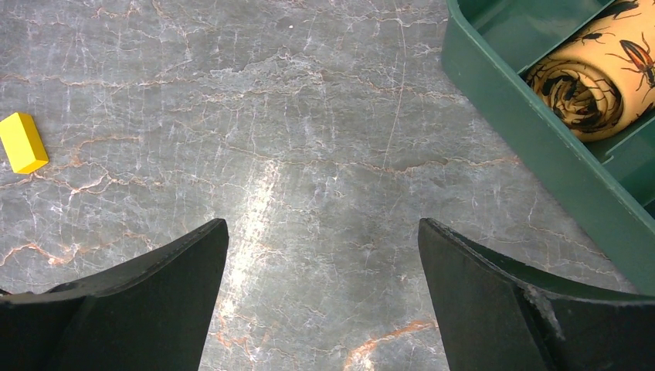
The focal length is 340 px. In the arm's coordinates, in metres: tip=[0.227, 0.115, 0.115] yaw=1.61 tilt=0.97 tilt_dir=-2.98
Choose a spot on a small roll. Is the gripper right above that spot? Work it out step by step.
Small roll: pixel (592, 80)
Where the gripper would land: (348, 218)
Gap right in the picture ≈ 0.132 m
Gap up in the picture ≈ 0.072 m
Picture right, in the arm's axes = (cos(yaw), sin(yaw)) = (cos(1.61), sin(1.61)) = (-0.039, 0.999)
Picture up, in the arm's axes = (-sin(yaw), cos(yaw)) = (-0.999, -0.039)
Move = gap right · picture right + gap up · picture up = 0.132 · (-0.039, 0.999) + 0.072 · (-0.999, -0.039) = (-0.077, 0.129) m
New position = tip + move = (0.227, 0.115) + (-0.077, 0.129) = (0.150, 0.244) m
Distance to move = √((-0.077)² + 0.129²) = 0.150 m
Lined up (within 0.02 m)? 0.150 ≥ 0.02, so no
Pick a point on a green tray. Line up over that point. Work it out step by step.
Green tray: pixel (503, 32)
Where the gripper would land: (348, 218)
Gap right in the picture ≈ 0.114 m
Gap up in the picture ≈ 0.134 m
Picture right, in the arm's axes = (cos(yaw), sin(yaw)) = (cos(1.61), sin(1.61)) = (-0.039, 0.999)
Picture up, in the arm's axes = (-sin(yaw), cos(yaw)) = (-0.999, -0.039)
Move = gap right · picture right + gap up · picture up = 0.114 · (-0.039, 0.999) + 0.134 · (-0.999, -0.039) = (-0.138, 0.109) m
New position = tip + move = (0.227, 0.115) + (-0.138, 0.109) = (0.089, 0.224) m
Distance to move = √((-0.138)² + 0.109²) = 0.176 m
Lined up before the move (within 0.02 m)? 0.176 ≥ 0.02, so no
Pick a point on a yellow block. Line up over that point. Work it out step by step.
Yellow block: pixel (19, 134)
Where the gripper would land: (348, 218)
Gap right in the picture ≈ -0.292 m
Gap up in the picture ≈ 0.075 m
Picture right, in the arm's axes = (cos(yaw), sin(yaw)) = (cos(1.61), sin(1.61)) = (-0.039, 0.999)
Picture up, in the arm's axes = (-sin(yaw), cos(yaw)) = (-0.999, -0.039)
Move = gap right · picture right + gap up · picture up = -0.292 · (-0.039, 0.999) + 0.075 · (-0.999, -0.039) = (-0.064, -0.295) m
New position = tip + move = (0.227, 0.115) + (-0.064, -0.295) = (0.163, -0.180) m
Distance to move = √((-0.064)² + (-0.295)²) = 0.302 m
Lined up before the move (within 0.02 m)? 0.302 ≥ 0.02, so no
